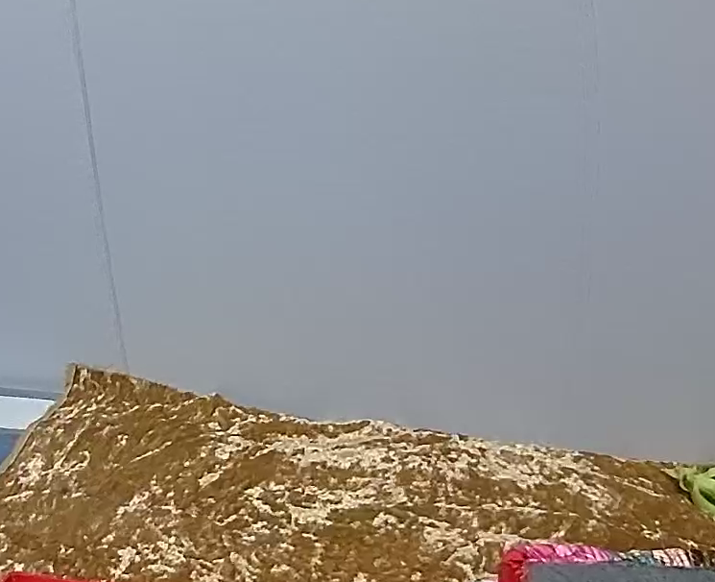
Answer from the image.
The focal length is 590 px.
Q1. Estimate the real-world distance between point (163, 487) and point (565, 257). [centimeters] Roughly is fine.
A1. 33 centimeters

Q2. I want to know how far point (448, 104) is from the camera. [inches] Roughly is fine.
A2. 16 inches

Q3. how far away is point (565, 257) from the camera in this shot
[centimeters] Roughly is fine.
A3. 42 centimeters

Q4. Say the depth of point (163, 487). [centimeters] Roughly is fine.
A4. 38 centimeters

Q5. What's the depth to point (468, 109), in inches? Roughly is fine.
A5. 16 inches

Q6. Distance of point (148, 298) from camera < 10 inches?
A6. no

